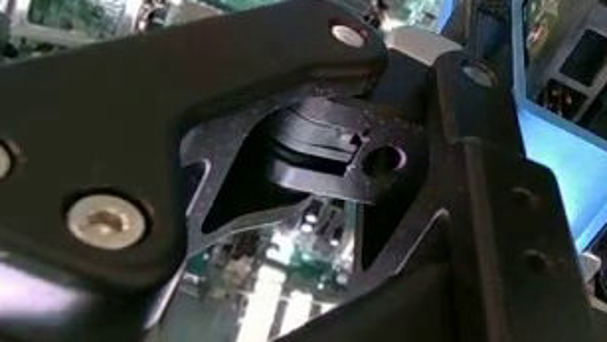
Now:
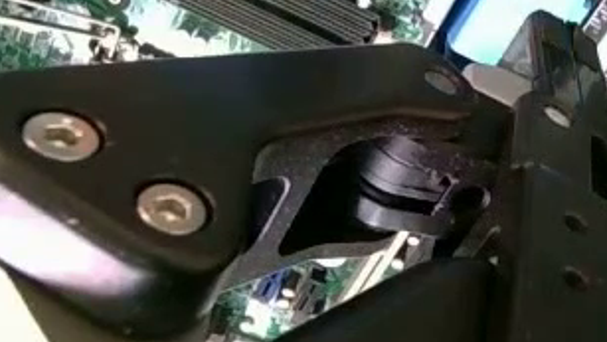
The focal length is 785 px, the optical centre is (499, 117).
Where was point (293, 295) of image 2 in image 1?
[316, 221]
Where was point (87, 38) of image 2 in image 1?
out of view
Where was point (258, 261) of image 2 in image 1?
on the gripper
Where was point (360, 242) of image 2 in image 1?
on the gripper
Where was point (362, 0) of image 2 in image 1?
out of view
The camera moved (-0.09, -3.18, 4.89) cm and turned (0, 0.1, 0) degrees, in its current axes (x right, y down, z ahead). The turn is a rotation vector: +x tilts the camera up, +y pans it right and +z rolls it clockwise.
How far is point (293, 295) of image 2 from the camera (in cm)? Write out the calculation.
In image 1: (316, 221)
Lens distortion: small
With the camera's turn undone = (316, 221) rotated by (0, -0.1, 0) degrees = (315, 221)
Parallax in y = 221 - 295 = -74 px
Pixels from centre = 221 - 117 = 104 px
Depth = (focal length * move down - pixels from centre * move ahead) / parallax = (785 * (-3.18) - 104 * 4.89) / (-74) = (-2496.3 - 508.56) / (-74) = -3004.86 / (-74) = 40.6 cm
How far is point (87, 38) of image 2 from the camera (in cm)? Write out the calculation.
In image 1: out of view, so can't triangulate
Depth by eye ≈ 32.2 cm
